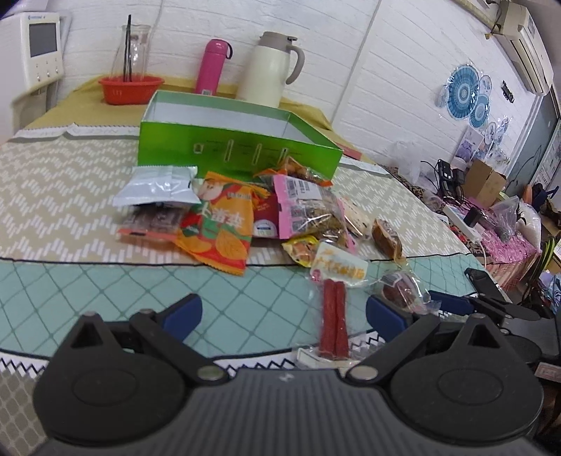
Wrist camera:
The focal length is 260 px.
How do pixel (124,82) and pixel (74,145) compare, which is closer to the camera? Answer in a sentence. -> Pretty sure it's pixel (74,145).
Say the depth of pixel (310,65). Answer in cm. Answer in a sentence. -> It's about 72.8 cm away.
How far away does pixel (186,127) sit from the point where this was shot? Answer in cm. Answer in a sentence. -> It's 25.8 cm away.
